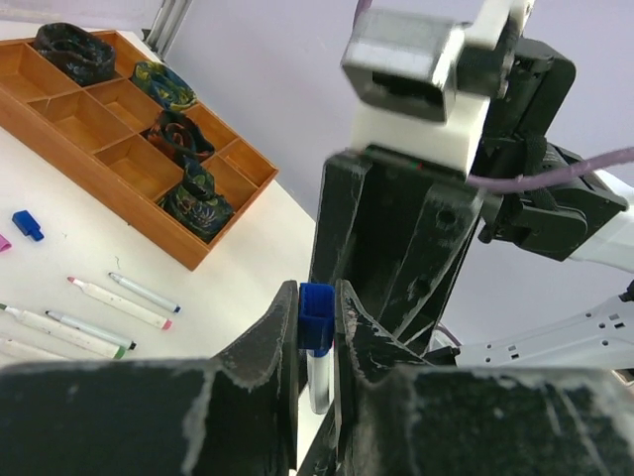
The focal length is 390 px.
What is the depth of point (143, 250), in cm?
46.3
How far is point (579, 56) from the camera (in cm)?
57.7
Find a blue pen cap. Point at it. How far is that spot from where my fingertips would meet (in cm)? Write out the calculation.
Where the fingertips would meet: at (316, 287), depth ≈ 14.9 cm
Blue pen cap: at (315, 326), depth ≈ 12.3 cm
Forward = object depth − fingertip depth = 12.3 − 14.9 = -2.6 cm
Right of the fingertips ≈ 0.0 cm
Down from the fingertips ≈ 0.9 cm
Total distance = √(forward² + right² + down²) = √((-2.6)² + 0.0² + 0.9²) = 2.8 cm
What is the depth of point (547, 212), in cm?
23.8
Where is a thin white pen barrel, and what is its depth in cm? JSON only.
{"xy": [45, 324], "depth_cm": 34.4}
